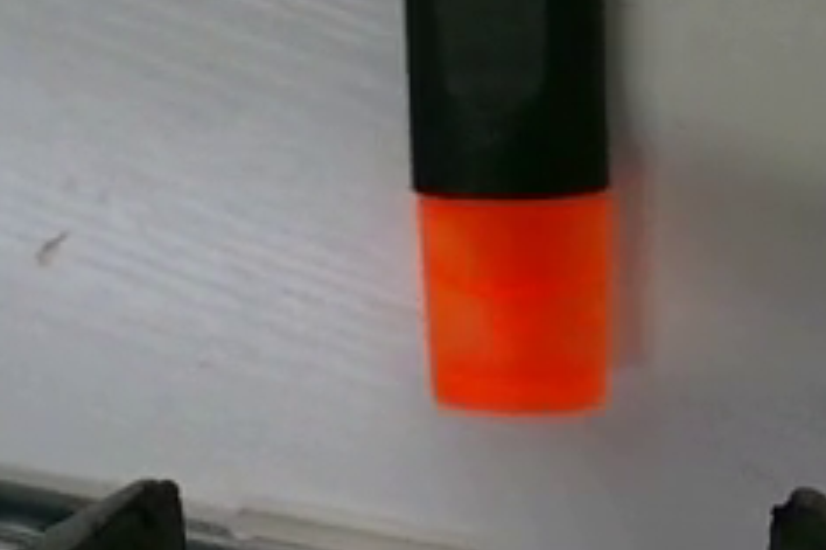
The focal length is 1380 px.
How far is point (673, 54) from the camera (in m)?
0.189
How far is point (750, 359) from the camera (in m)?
0.203
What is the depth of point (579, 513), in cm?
21.7
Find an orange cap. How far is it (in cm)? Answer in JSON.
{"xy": [512, 267], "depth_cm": 18.5}
